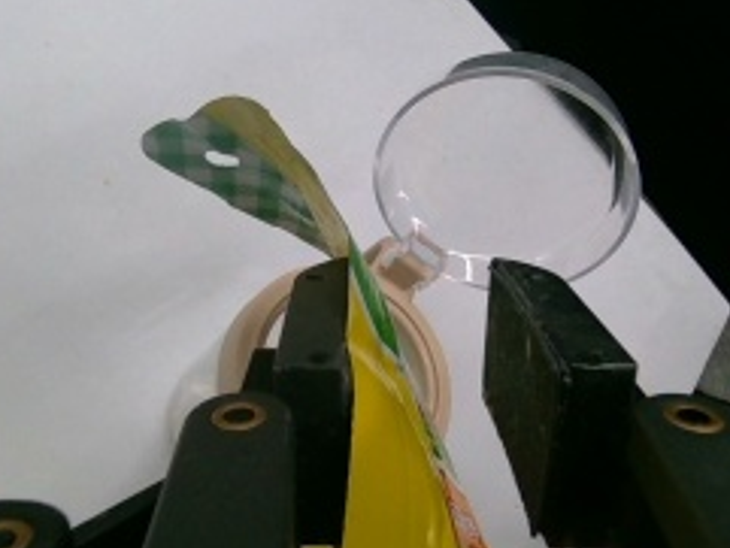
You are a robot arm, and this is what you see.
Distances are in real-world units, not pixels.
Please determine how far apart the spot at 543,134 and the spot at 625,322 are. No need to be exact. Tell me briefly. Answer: About 27 cm apart.
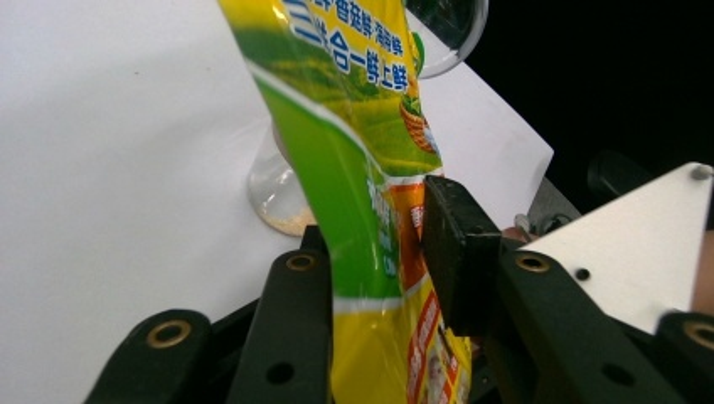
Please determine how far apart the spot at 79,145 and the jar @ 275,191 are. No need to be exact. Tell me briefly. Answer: About 13 cm apart.
